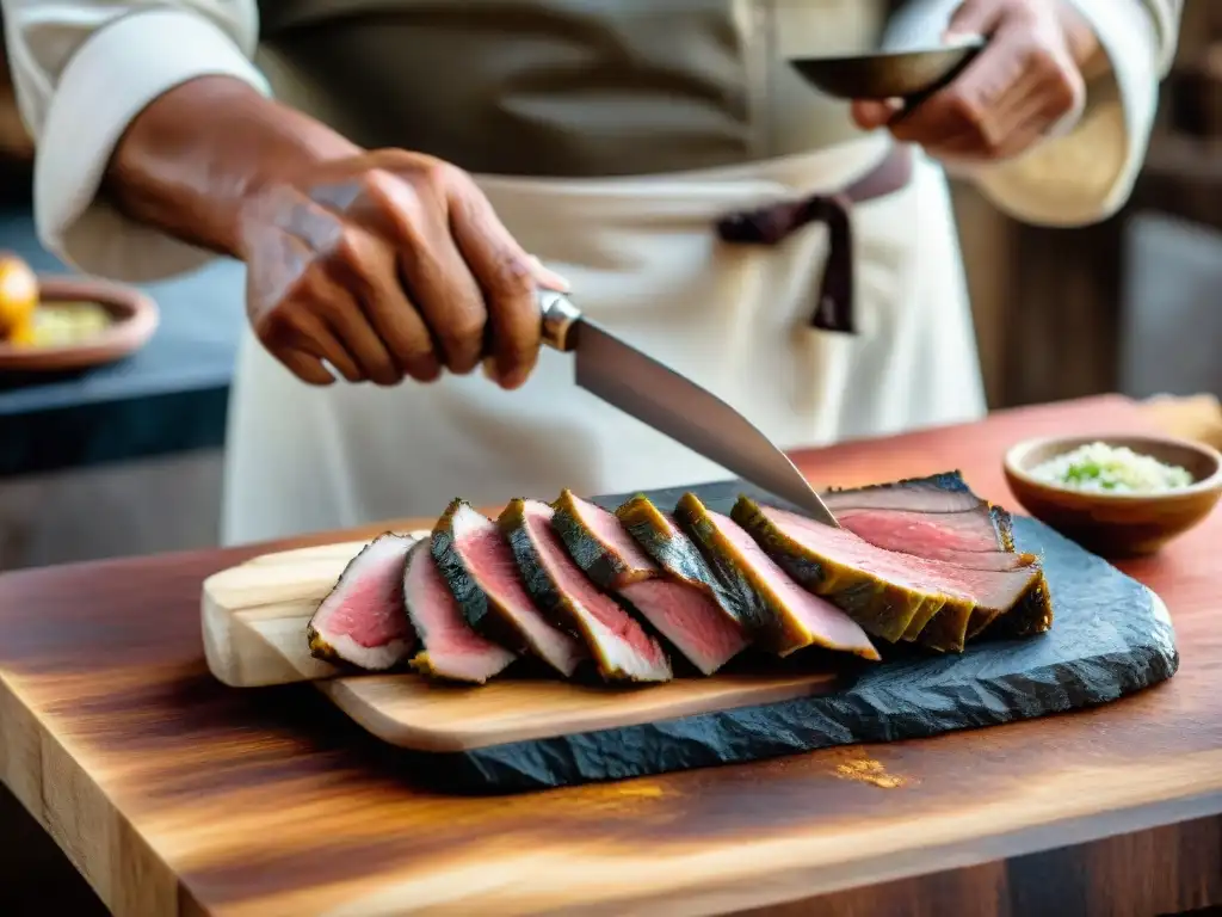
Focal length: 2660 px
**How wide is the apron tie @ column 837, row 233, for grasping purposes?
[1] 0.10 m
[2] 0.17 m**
1

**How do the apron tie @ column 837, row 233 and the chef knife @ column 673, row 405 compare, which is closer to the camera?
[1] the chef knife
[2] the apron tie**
1

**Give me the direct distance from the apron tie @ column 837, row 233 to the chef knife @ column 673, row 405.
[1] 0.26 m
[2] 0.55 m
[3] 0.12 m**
1

